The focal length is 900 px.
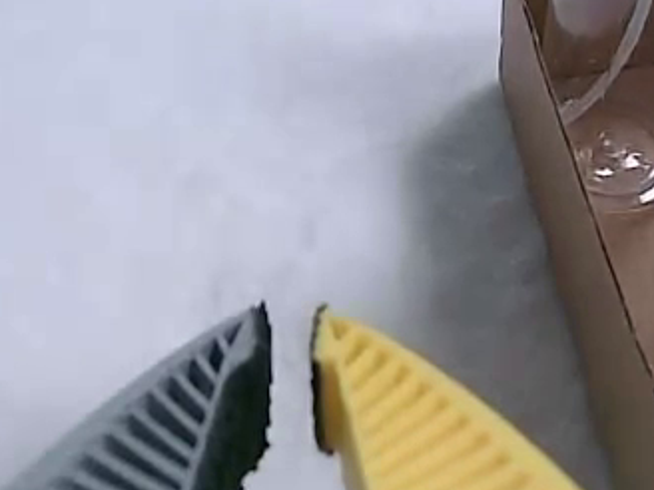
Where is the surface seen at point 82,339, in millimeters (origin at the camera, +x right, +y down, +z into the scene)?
(-61, 23, 228)

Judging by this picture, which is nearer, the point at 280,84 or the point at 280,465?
the point at 280,465

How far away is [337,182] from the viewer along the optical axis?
0.798ft

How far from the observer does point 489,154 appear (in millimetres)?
241

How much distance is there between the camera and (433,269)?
0.225 meters

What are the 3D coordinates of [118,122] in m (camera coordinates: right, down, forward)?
(-0.062, -0.037, 0.267)

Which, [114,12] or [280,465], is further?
[114,12]

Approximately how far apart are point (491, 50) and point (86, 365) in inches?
5.63

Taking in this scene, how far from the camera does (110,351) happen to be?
22.5 centimetres

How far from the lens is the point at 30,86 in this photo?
0.280m

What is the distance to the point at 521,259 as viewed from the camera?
223 millimetres

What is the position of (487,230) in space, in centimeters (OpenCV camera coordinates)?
(4.1, -0.4, 22.9)

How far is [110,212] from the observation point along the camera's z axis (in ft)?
0.815

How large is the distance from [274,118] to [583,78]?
0.093 m

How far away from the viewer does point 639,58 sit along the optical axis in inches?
7.51

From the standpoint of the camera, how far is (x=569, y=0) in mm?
189

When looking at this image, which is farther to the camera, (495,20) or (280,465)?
(495,20)

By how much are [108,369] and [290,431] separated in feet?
0.163

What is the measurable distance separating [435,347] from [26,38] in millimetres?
174

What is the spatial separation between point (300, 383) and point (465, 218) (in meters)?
0.062

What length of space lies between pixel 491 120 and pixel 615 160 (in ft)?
0.136
